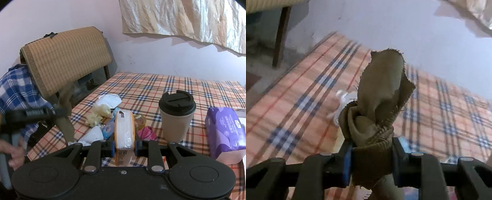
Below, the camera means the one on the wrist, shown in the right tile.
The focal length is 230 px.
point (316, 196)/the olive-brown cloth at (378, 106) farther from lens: The olive-brown cloth at (378, 106).
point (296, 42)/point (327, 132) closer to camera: Point (327, 132).
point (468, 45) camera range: 105.4 centimeters.
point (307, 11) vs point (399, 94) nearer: Point (399, 94).
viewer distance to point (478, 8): 92.8 centimeters.
